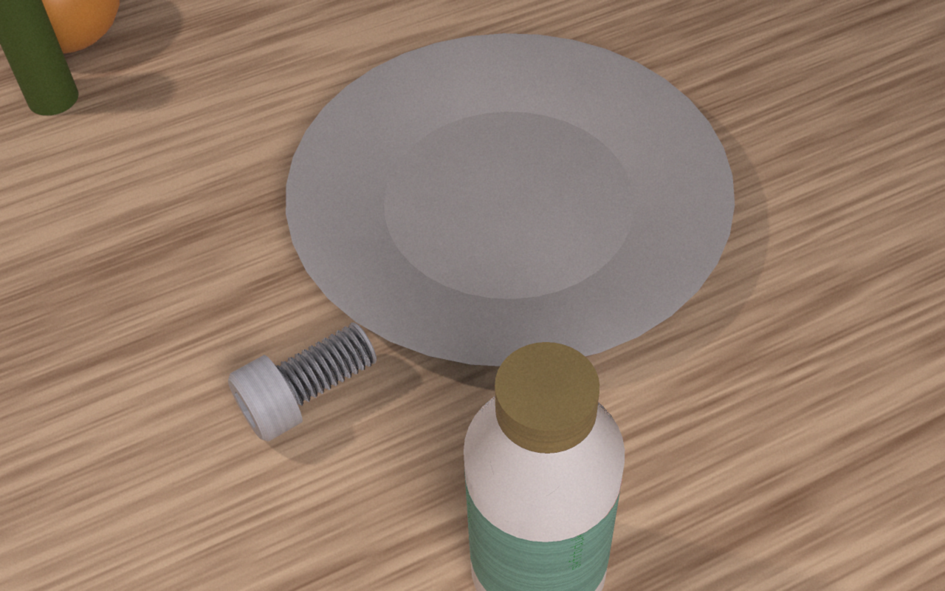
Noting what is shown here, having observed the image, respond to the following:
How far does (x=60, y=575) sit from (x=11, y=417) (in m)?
0.08

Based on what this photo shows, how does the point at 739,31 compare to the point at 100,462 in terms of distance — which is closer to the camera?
the point at 100,462

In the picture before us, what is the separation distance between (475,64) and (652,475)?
0.772 feet

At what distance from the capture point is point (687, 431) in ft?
1.51

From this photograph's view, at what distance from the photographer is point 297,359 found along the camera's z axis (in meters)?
0.46

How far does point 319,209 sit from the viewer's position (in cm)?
51.8

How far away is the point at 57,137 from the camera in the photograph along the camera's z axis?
56.9 cm

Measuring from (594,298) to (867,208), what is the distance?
14.1 cm

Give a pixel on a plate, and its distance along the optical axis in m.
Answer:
[509,198], 0.532 m

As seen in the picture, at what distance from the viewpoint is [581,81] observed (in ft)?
1.86

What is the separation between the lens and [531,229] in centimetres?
52.0

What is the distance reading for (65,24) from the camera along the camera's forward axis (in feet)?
1.88

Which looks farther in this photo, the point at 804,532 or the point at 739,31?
the point at 739,31

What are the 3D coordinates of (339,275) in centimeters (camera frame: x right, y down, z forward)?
(-5.7, -0.8, 49.3)

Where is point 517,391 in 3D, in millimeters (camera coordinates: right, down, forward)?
(13, 27, 328)

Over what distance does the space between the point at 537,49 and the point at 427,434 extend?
220 mm

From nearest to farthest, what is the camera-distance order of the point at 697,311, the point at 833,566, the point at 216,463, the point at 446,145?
the point at 833,566 → the point at 216,463 → the point at 697,311 → the point at 446,145

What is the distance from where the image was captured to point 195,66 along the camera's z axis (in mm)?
598
